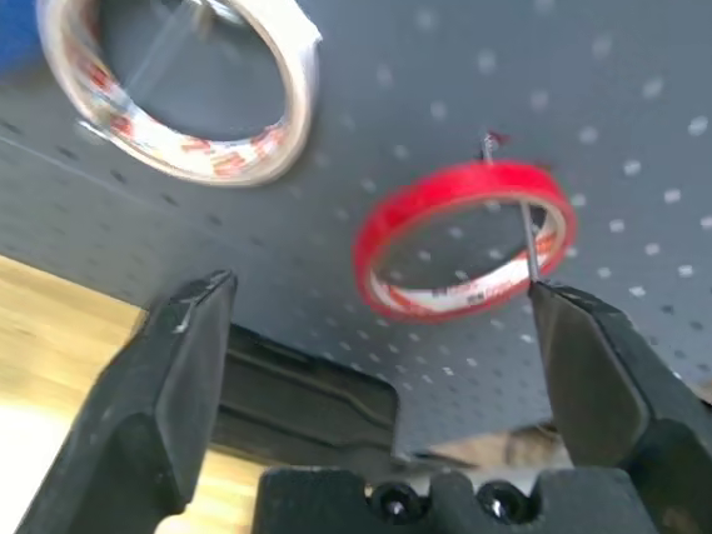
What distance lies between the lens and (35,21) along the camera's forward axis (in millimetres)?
164

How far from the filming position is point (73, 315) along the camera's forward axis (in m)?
0.334

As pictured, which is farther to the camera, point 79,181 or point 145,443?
point 79,181

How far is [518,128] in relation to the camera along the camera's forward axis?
0.194m

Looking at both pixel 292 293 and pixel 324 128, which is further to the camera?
pixel 292 293

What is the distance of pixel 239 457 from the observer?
1.140 feet

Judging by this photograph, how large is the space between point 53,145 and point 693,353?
37.9 cm

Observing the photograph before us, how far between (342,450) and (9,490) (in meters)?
0.207

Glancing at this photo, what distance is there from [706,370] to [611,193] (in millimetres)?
183

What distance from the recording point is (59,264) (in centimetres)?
32.6

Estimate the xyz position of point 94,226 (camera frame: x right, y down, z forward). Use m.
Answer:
(-0.154, -0.024, 0.285)

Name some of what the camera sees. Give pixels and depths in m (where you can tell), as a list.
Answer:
- red tape ring (466, 239)
- white tape roll (189, 90): 0.190 m
- pegboard (651, 78): 0.172 m
- black box (302, 403): 0.358 m

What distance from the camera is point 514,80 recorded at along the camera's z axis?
0.585 ft

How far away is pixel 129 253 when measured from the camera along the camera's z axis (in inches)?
11.96

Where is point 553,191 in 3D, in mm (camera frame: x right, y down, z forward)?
(78, -30, 197)

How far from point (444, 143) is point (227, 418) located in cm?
23.1

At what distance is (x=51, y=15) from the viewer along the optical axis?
0.512 ft
